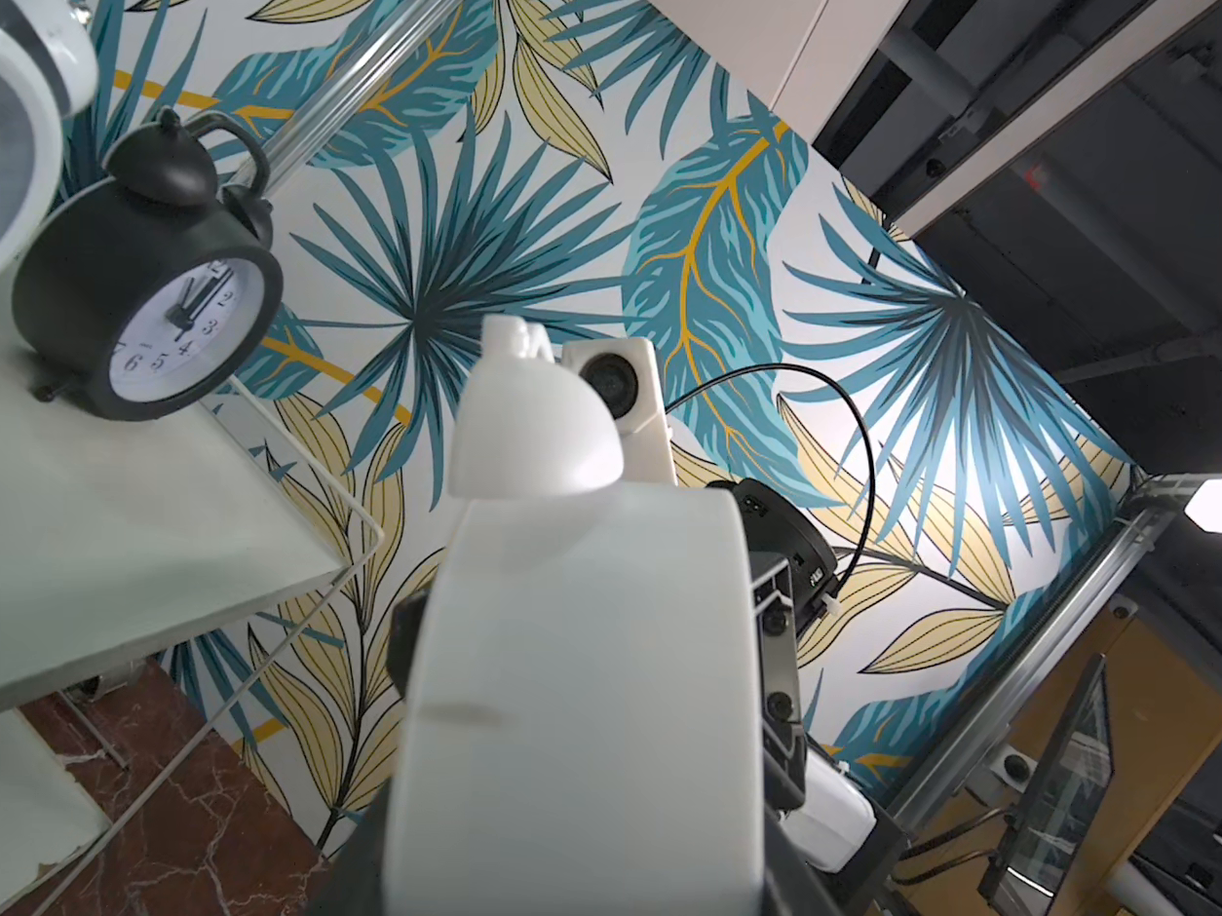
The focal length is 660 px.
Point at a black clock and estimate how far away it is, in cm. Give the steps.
Location: (149, 276)
Edges: (72, 198), (246, 356)
Span in the image = √((246 - 72)² + (356 - 198)²) = 235 px
True span ≈ 8.9 cm
Depth = focal length · true span / span in the image = 660 · 8.9 / 235 = 25.0 cm
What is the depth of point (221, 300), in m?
0.276
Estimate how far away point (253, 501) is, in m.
0.313
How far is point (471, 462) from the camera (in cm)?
9.8
